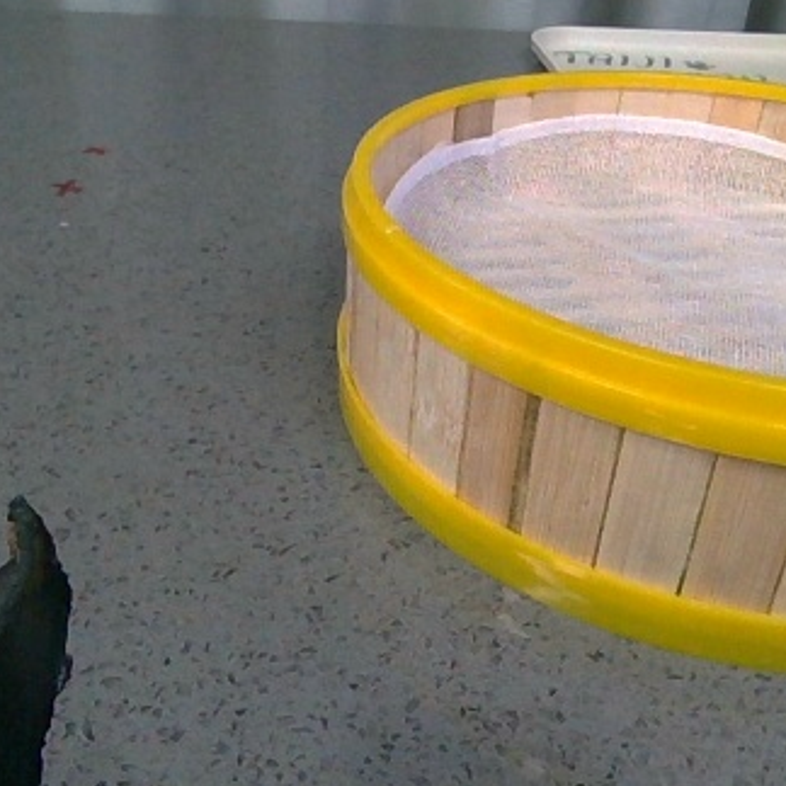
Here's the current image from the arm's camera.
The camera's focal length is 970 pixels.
Q: how far forward must the claw go to be level with the steamer basket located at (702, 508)
A: 71 millimeters
Q: For the steamer basket, what's the left/right correction for the gripper?
A: Right: 54 millimeters
